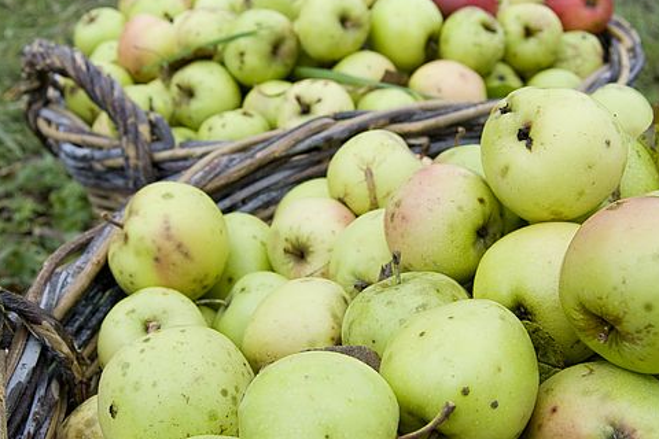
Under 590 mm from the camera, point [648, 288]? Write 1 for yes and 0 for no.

1

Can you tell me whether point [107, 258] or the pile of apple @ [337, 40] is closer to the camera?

point [107, 258]

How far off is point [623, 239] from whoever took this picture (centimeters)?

48.3 cm

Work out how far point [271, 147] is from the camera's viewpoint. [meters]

0.775 m

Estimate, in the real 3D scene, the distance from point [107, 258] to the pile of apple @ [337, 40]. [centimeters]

31.5 cm

